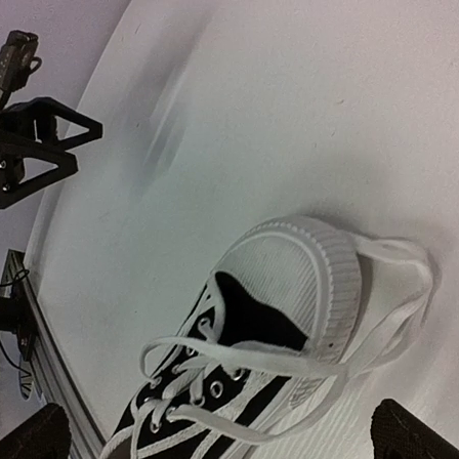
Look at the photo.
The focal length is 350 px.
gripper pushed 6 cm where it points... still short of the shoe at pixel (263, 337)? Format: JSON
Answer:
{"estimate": true}
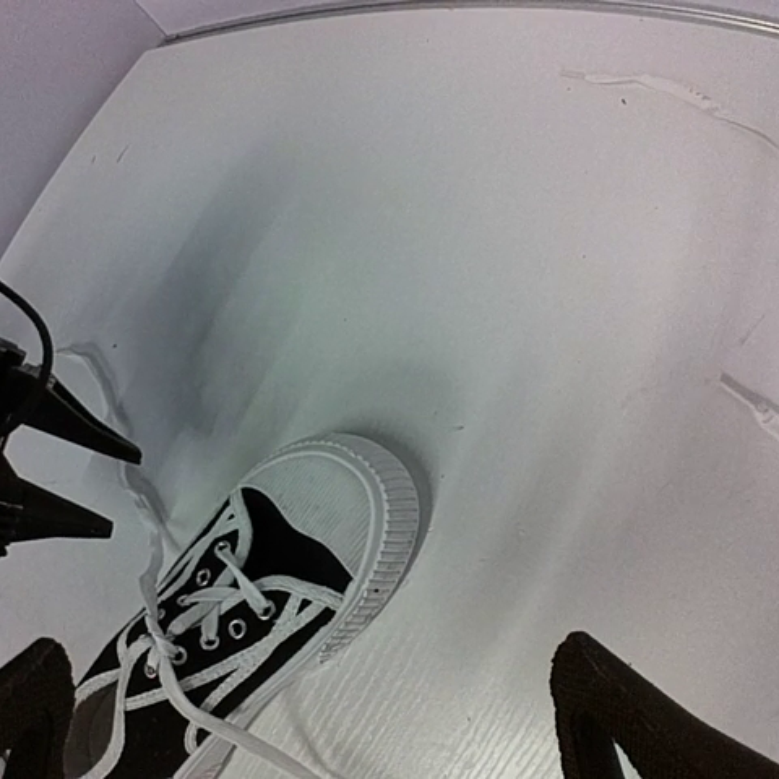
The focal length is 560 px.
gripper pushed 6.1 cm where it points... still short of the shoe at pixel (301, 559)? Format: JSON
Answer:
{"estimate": true}
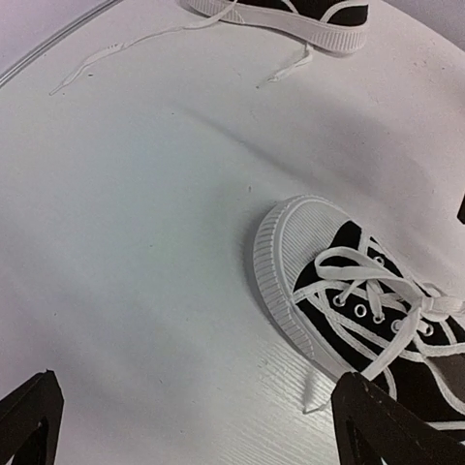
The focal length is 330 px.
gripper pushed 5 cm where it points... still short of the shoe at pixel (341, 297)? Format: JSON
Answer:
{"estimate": true}
